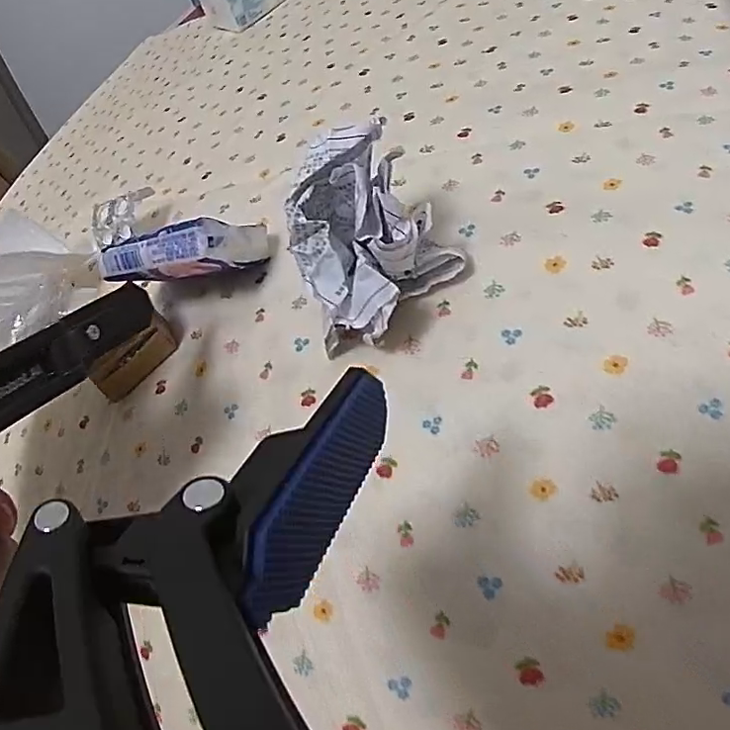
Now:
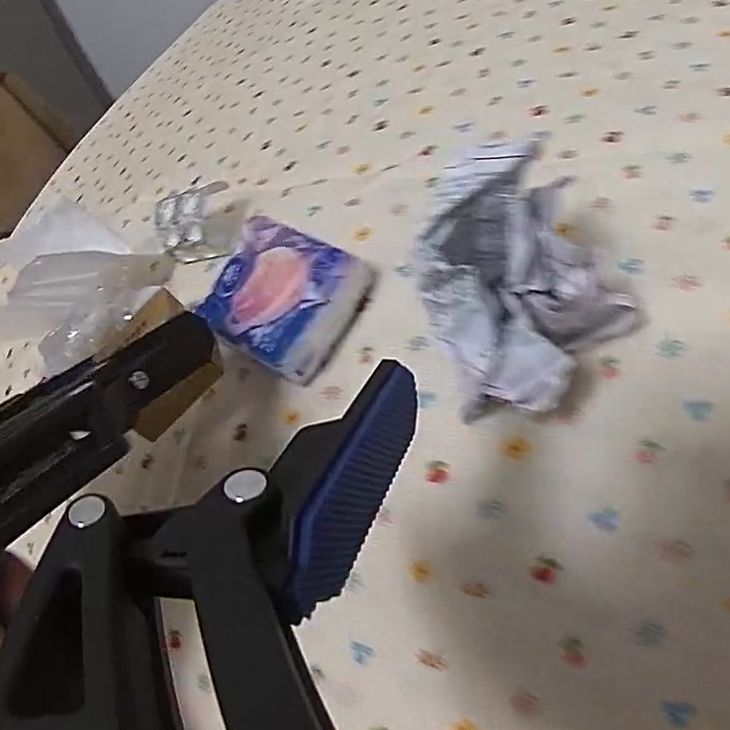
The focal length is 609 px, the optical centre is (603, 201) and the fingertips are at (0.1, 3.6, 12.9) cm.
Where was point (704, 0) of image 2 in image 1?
[561, 16]
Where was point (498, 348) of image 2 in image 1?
[347, 286]
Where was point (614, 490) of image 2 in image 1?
[444, 404]
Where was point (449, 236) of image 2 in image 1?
[309, 198]
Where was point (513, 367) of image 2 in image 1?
[358, 300]
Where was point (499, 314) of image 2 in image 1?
[349, 260]
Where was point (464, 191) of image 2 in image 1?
[320, 163]
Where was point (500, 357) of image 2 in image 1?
[348, 293]
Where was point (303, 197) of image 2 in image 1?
[215, 199]
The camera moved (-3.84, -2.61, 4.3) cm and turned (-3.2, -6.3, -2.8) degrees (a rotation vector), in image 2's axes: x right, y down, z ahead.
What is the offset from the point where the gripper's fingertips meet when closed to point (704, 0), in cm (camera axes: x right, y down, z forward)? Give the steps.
In image 1: (561, 16)
Lens distortion: too large to triangulate
Estimated depth: about 33.5 cm
Right of the camera: about 5.9 cm
Down from the camera: about -11.6 cm
Offset = (right, down, depth) - fingertips = (5.9, -11.6, 33.5) - (0.1, 3.6, 12.9) = (5.8, -15.2, 20.6) cm
Is that point where the fingertips would close? no
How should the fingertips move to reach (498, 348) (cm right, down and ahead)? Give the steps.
In image 1: (347, 286)
Lens distortion: large, but it has little effect on this depth
With the camera's turn undone = (347, 286) rotated by (3.2, 6.3, 2.8) degrees = (421, 239)
Parallax in y = 239 - 348 = -109 px
Pixels from centre = 239 - 201 = 38 px
Depth = (focal length * move down - pixels from centre * move ahead) / parallax = (609 * (-2.61) - 38 * 4.3) / (-109) = (-1589.49 - 163.4) / (-109) = -1752.89 / (-109) = 16.1 cm
Right of the camera: about -2.9 cm
Down from the camera: about 4.0 cm
Offset = (right, down, depth) - fingertips = (-2.9, 4.0, 16.1) - (0.1, 3.6, 12.9) = (-3.0, 0.4, 3.2) cm
Is that point where the fingertips would close? no
